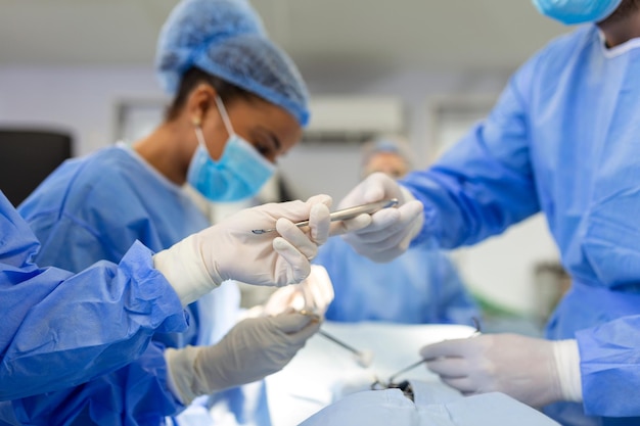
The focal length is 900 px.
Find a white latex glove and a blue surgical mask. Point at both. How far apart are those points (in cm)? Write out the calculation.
White latex glove: at (247, 248), depth ≈ 89.3 cm
Blue surgical mask: at (229, 167), depth ≈ 128.4 cm
Offset in the image plane ≈ 11.7 cm
Depth offset = 128.4 − 89.3 = 39.1 cm
Total distance = √(offset in the image plane² + depth offset²) = √(11.7² + 39.1²) = 40.8 cm
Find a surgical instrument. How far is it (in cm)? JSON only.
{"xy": [346, 214], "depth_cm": 94.1}
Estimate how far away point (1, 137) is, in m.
1.685
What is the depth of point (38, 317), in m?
0.819
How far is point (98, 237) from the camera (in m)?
1.046
